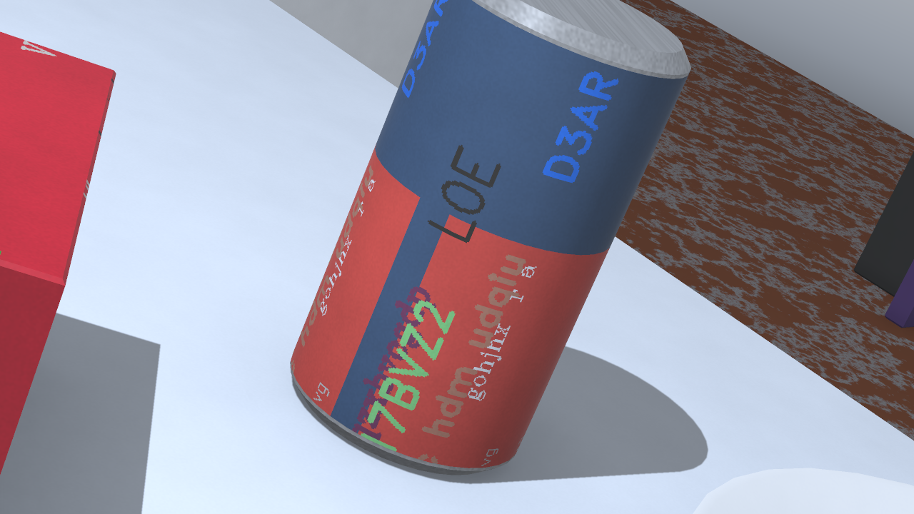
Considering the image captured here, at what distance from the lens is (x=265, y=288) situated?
20.93 inches

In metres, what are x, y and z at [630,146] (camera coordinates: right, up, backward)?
(0.042, 0.027, -0.437)

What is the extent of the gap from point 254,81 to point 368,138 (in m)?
0.052

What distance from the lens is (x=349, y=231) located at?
0.461 meters

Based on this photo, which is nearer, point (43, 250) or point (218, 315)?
point (43, 250)

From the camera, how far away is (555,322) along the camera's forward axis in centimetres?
45.5

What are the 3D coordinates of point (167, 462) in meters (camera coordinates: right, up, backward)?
(-0.067, -0.048, -0.418)

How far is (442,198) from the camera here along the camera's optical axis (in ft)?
1.430

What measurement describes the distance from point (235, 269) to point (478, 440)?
0.112 m

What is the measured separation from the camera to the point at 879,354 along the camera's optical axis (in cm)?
315.9

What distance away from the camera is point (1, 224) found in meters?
0.314

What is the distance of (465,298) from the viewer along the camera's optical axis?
441 mm

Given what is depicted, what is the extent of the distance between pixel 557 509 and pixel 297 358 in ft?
0.259

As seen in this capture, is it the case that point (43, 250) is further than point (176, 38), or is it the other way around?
point (176, 38)

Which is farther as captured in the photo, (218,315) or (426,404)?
(218,315)

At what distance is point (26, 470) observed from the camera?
15.41 inches

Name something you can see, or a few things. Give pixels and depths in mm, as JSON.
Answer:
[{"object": "can", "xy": [483, 225], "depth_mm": 435}]

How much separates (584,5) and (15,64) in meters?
0.142
